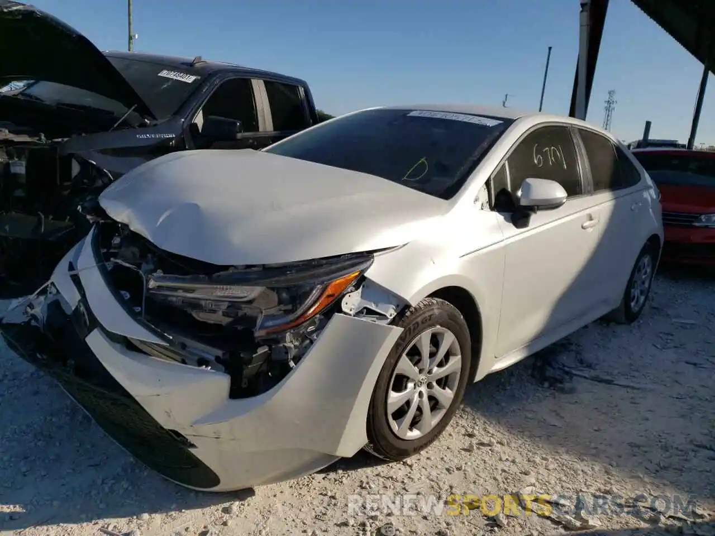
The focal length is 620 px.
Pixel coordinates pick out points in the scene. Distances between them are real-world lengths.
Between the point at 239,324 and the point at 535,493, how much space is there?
151 centimetres

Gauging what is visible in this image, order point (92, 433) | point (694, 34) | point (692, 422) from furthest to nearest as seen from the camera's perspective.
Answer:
point (694, 34), point (692, 422), point (92, 433)

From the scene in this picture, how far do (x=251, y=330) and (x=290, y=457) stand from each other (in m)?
0.53

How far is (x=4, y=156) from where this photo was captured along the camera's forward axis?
3895 mm

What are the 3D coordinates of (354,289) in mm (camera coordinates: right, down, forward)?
(-12, 83, 2377)

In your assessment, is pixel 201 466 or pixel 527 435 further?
pixel 527 435

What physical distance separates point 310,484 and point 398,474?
398mm

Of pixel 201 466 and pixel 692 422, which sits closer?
pixel 201 466

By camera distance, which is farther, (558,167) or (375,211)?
(558,167)

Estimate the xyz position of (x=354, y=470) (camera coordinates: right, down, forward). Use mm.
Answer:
(-11, 904, 2750)

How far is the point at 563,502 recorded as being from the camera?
8.75 feet

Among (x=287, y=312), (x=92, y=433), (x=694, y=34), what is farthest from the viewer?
(x=694, y=34)

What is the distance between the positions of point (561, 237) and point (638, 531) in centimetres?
163

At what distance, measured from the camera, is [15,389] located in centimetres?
323

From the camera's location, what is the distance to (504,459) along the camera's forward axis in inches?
117

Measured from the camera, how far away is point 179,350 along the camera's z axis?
225cm

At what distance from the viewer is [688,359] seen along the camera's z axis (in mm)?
4445

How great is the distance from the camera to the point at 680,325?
17.1ft

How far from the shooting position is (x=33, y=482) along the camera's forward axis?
254cm

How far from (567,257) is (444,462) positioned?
1.48 m

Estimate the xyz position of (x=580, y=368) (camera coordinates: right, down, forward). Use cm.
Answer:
(150, 67, 415)

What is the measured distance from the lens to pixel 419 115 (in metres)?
3.83

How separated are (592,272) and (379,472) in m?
2.10
